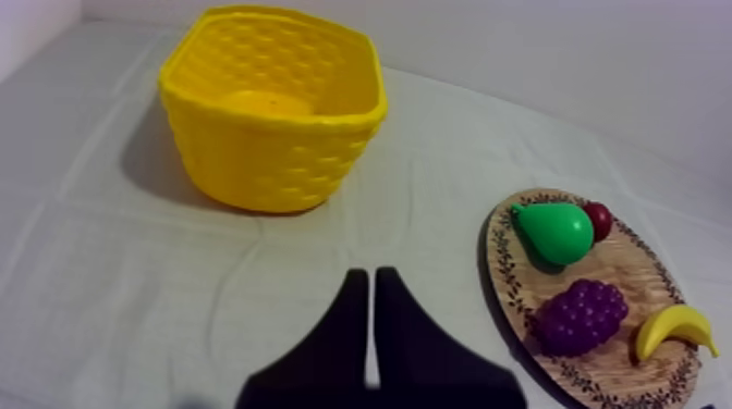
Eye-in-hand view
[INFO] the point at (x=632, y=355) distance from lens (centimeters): 36.9
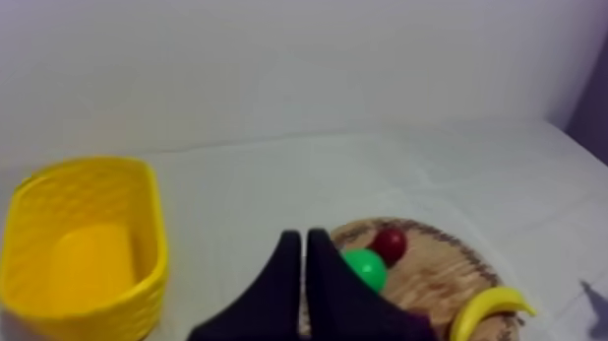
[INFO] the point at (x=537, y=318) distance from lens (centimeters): 46.4
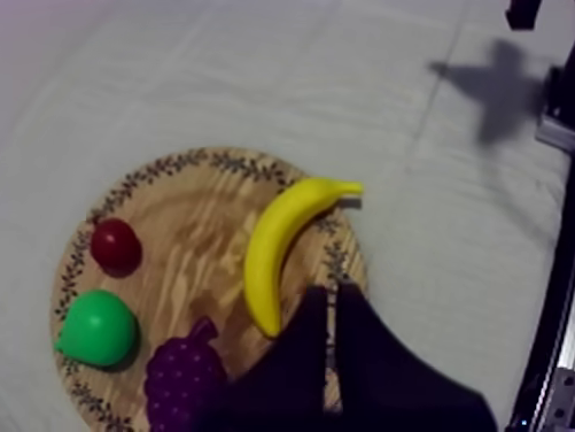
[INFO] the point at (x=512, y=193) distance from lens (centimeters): 40.1
